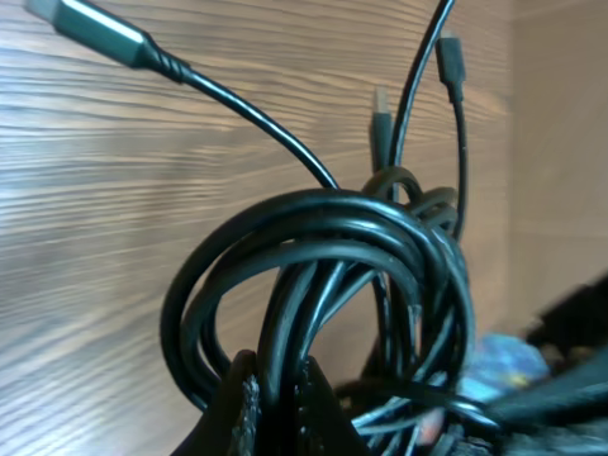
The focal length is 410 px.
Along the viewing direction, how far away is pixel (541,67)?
72.7 cm.
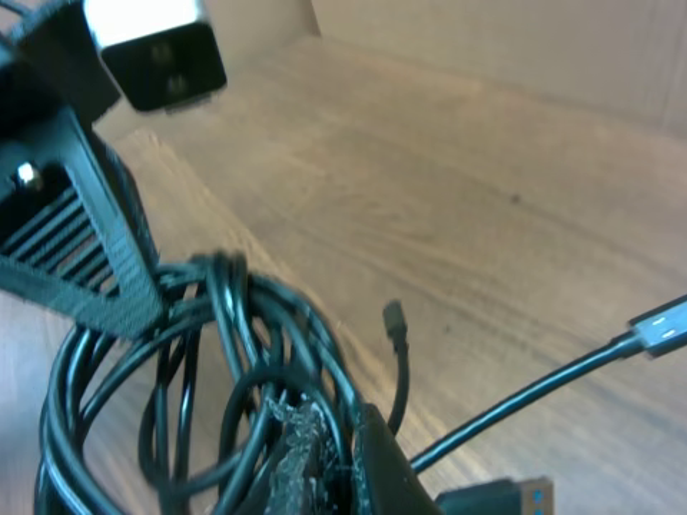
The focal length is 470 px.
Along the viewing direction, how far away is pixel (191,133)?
78.7 cm.
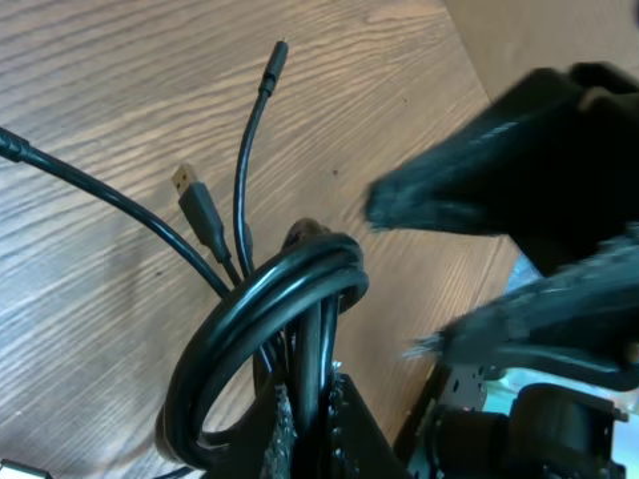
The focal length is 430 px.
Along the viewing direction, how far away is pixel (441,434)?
39.2 cm.
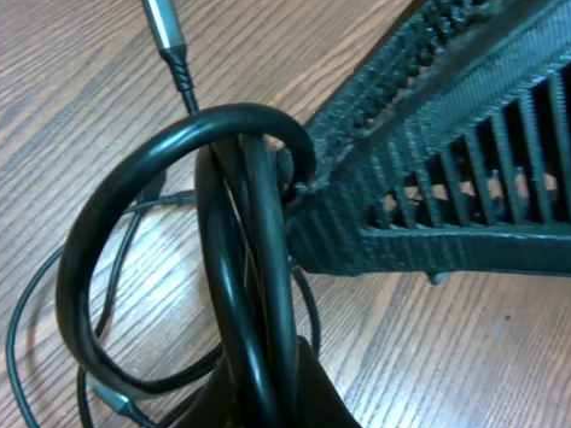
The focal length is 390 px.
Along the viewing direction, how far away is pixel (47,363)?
22.9 cm.
